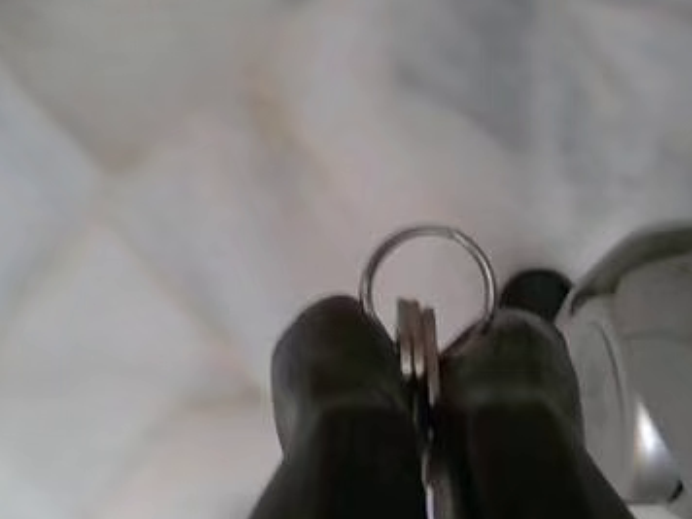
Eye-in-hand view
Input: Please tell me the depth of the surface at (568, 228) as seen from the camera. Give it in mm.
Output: 604 millimetres.
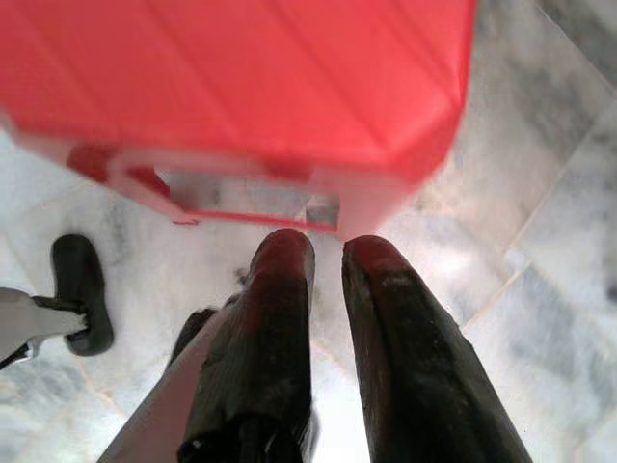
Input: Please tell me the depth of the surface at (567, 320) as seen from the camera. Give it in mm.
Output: 592 millimetres.
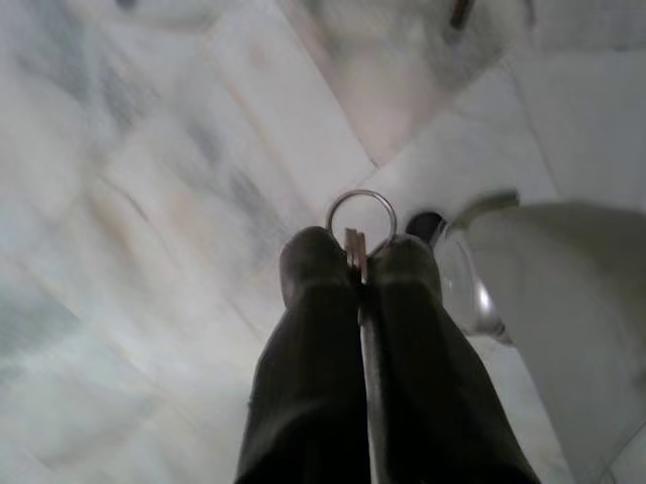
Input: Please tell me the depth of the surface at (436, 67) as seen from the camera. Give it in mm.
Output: 559 millimetres.
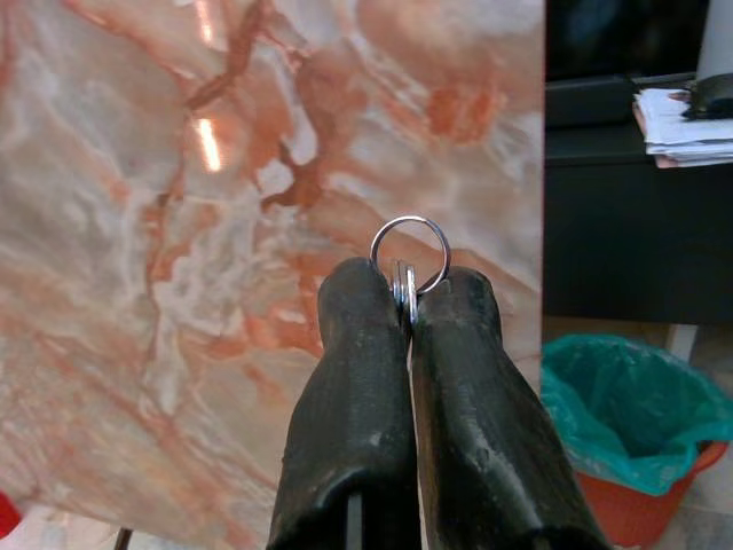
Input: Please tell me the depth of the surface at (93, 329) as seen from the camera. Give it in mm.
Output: 440 millimetres.
